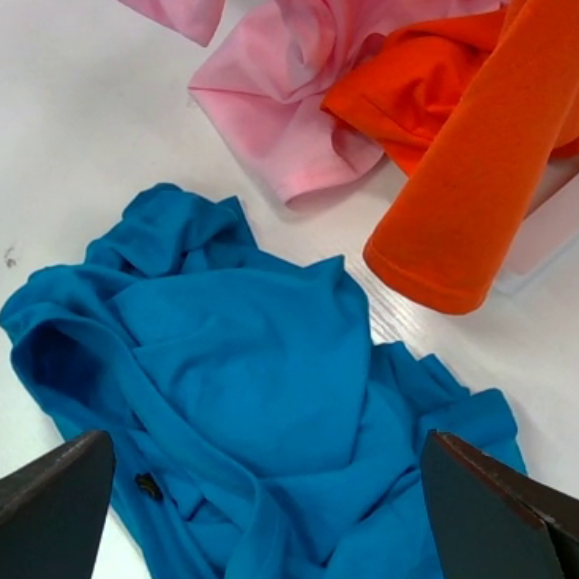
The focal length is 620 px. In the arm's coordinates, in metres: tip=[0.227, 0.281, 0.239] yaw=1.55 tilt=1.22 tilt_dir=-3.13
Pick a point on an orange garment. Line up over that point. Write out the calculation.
Orange garment: pixel (538, 82)
Going straight down, the gripper lands at: (306, 521)
Error right in the image ≈ 0.090 m
Error up in the image ≈ 0.126 m
Image right, in the arm's axes = (cos(yaw), sin(yaw)) = (cos(1.55), sin(1.55)) = (0.021, 1.000)
Image up, in the arm's axes = (-sin(yaw), cos(yaw)) = (-1.000, 0.021)
Move = error right × image right + error up × image up = 0.090 × (0.021, 1.000) + 0.126 × (-1.000, 0.021) = (-0.124, 0.093) m
Target = tip + move = (0.227, 0.281) + (-0.124, 0.093) = (0.103, 0.374) m
Distance to move = √((-0.124)² + 0.093²) = 0.155 m
Already lined up (within 0.02 m)? 0.155 ≥ 0.02, so no
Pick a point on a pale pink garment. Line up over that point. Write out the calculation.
Pale pink garment: pixel (261, 87)
Going straight down, the gripper lands at: (306, 521)
Error right in the image ≈ -0.027 m
Error up in the image ≈ 0.315 m
Image right, in the arm's axes = (cos(yaw), sin(yaw)) = (cos(1.55), sin(1.55)) = (0.021, 1.000)
Image up, in the arm's axes = (-sin(yaw), cos(yaw)) = (-1.000, 0.021)
Move = error right × image right + error up × image up = -0.027 × (0.021, 1.000) + 0.315 × (-1.000, 0.021) = (-0.316, -0.020) m
Target = tip + move = (0.227, 0.281) + (-0.316, -0.020) = (-0.089, 0.261) m
Distance to move = √((-0.316)² + (-0.020)²) = 0.317 m
Already lined up (within 0.02 m)? 0.317 ≥ 0.02, so no
